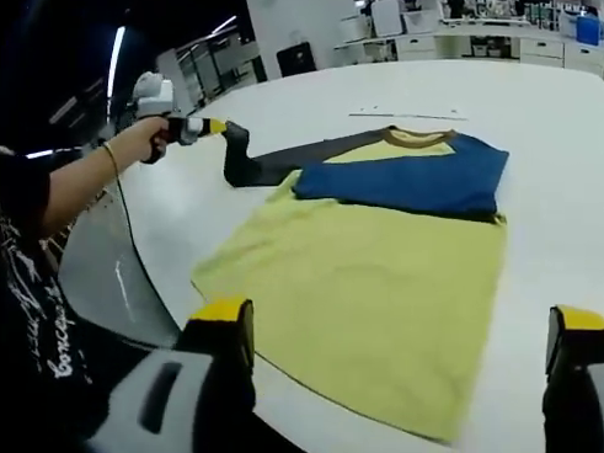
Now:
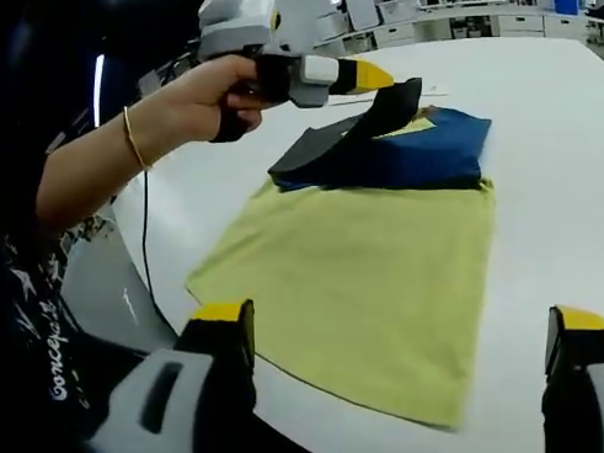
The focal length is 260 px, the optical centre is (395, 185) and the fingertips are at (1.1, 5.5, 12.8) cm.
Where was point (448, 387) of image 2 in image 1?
[448, 405]
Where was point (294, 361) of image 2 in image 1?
[295, 365]
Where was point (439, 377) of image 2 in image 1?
[440, 396]
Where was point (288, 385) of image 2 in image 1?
[288, 387]
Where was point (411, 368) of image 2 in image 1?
[414, 385]
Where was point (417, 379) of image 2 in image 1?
[418, 396]
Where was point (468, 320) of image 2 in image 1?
[472, 347]
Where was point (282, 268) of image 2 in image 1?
[291, 275]
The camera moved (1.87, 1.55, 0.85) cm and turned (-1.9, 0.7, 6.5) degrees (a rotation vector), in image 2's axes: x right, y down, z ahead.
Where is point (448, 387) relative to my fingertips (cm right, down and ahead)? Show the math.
Same point in image 1: (448, 405)
Lens distortion: too large to triangulate
Depth ~ 13.7 cm
Right of the camera ~ 3.6 cm
Down from the camera ~ 13.9 cm
From the fingertips = (right, down, depth) - fingertips = (3.6, 13.9, 13.7) - (1.1, 5.5, 12.8) = (2.5, 8.4, 0.9) cm
Between the fingers? no
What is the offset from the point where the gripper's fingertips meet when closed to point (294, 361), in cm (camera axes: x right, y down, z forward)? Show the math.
Same point in image 1: (295, 365)
Lens distortion: too large to triangulate
Depth ~ 17.1 cm
Right of the camera ~ -8.6 cm
Down from the camera ~ 14.9 cm
From the fingertips = (right, down, depth) - fingertips = (-8.6, 14.9, 17.1) - (1.1, 5.5, 12.8) = (-9.7, 9.4, 4.3) cm
Between the fingers? no
